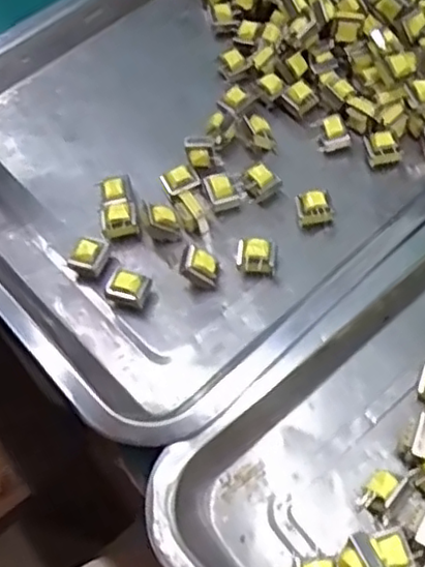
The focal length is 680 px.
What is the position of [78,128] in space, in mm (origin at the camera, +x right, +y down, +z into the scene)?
(-83, -97, 432)

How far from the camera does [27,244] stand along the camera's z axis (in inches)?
15.12

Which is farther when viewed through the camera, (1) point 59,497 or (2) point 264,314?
(1) point 59,497

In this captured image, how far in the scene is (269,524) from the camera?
0.30 metres

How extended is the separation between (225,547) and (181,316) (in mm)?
117

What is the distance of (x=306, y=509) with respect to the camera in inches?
11.88

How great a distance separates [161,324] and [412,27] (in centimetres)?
23.9

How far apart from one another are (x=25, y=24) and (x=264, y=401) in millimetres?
293

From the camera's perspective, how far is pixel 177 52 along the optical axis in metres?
0.45

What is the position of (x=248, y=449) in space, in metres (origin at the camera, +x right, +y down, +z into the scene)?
(0.017, 0.077, 0.313)

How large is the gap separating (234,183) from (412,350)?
0.442 ft

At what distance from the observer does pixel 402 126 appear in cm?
39.3

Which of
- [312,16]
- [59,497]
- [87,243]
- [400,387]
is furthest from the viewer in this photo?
[59,497]

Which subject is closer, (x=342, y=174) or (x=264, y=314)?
(x=264, y=314)

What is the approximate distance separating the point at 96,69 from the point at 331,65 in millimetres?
152

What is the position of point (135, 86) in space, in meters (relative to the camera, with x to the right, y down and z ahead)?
(-0.049, -0.128, 0.444)

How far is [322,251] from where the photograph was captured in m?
0.36

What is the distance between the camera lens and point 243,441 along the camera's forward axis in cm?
31.2

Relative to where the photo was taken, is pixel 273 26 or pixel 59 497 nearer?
pixel 273 26

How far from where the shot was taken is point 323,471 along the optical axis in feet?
1.02

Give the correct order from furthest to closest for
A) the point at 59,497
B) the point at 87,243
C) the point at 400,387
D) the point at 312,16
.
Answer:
the point at 59,497
the point at 312,16
the point at 87,243
the point at 400,387

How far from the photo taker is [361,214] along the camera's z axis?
373mm

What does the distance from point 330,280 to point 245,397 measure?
0.244 feet
